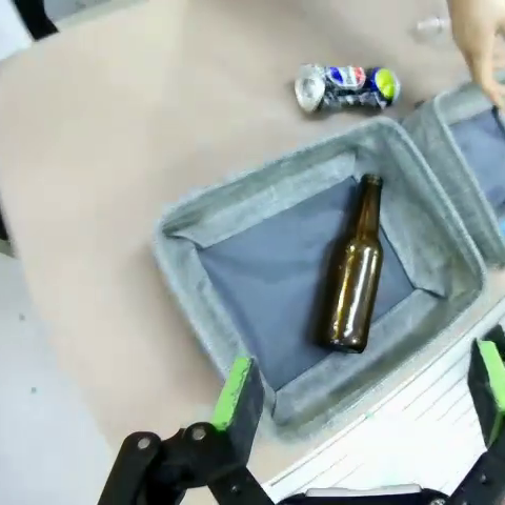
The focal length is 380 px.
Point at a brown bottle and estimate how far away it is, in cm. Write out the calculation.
Position in the image: (354, 274)
Opposite edges: (333, 258), (379, 267)
Size in pixels = √((379 - 333)² + (267 - 258)²) = 47 px
Real size ≈ 4.8 cm
Distance = focal length × real size / size in pixels = 380 × 4.8 / 47 = 38.8 cm
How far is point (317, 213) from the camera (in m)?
0.417
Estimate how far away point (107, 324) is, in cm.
33.7
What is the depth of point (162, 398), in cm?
33.8
